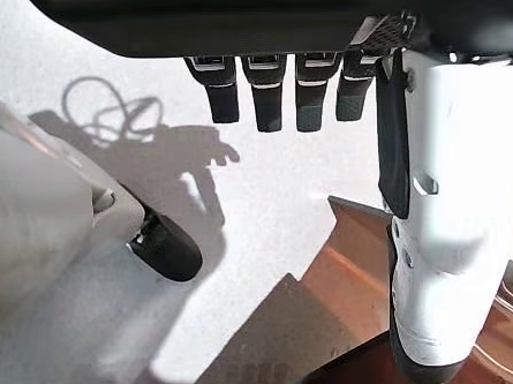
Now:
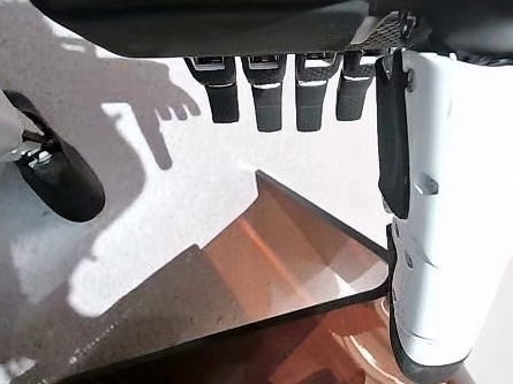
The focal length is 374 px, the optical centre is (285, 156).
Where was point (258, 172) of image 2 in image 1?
[331, 198]
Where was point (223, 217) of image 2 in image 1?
[309, 249]
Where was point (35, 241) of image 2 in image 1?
[154, 306]
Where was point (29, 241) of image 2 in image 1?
[150, 307]
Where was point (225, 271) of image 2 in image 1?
[325, 301]
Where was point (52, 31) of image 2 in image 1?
[129, 125]
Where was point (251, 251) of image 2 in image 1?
[345, 277]
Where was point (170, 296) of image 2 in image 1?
[280, 336]
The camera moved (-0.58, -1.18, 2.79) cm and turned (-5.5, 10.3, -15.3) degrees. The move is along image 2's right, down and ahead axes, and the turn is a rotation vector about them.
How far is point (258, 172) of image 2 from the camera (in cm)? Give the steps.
In image 1: (331, 198)
Lens distortion: small
Corrected for the turn = (331, 198) rotated by (5.5, -10.3, 15.3) degrees = (256, 164)
Disparity in y = 164 - 172 = -8 px, too small to triangulate
Depth by eye ≈ 60.1 cm
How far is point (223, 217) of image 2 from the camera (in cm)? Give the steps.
In image 1: (309, 249)
Lens distortion: small
Corrected for the turn = (309, 249) rotated by (5.5, -10.3, 15.3) degrees = (222, 207)
Disparity in y = 207 - 217 = -10 px
Pixels from centre = 207 - 156 = 51 px
Depth = (focal length · move down - pixels from centre · move ahead) / disparity = (374 · (-1.18) - 51 · 2.79) / (-10) = (-441.32 - 142.29) / (-10) = -583.61 / (-10) = 58.4 cm
